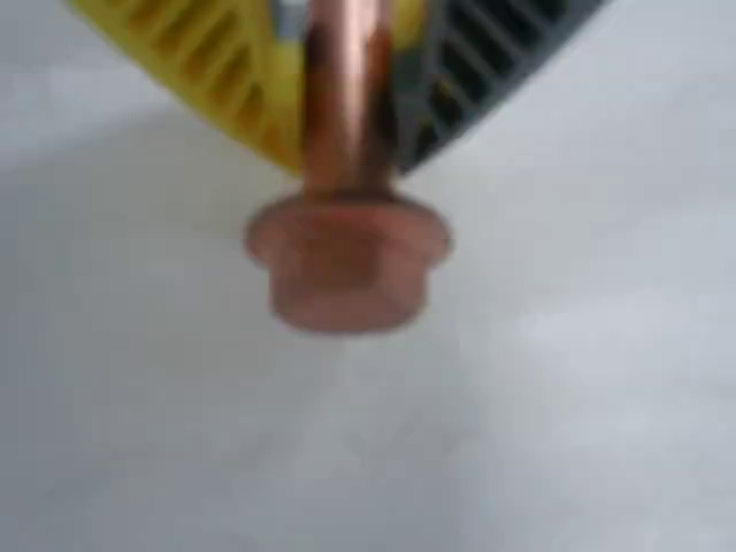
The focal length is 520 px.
> How far from the camera would you say the spot at (478, 156) is? Measure in mm.
138
> How far are the spot at (158, 246) and the spot at (516, 239) from each other? Measure in mm.
101
> Where along the depth axis is the spot at (553, 280), counting from the camera? Measure in mm.
147
> Checking: how far is the spot at (605, 217) from my camera right now? Measure in mm.
141
> How far is the spot at (603, 181) from me, looking through this camera? Measure in mm.
138
